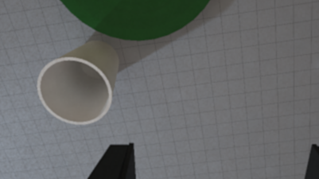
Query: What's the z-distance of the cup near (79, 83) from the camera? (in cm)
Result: Approximately 38.6cm.
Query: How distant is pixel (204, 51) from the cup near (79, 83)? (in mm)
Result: 154mm or so.
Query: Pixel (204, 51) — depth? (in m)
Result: 0.384m from the camera.
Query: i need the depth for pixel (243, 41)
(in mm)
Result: It's roughly 374mm from the lens.
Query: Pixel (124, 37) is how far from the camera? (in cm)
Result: The depth is 36.6cm.
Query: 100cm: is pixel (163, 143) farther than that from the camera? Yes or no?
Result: no
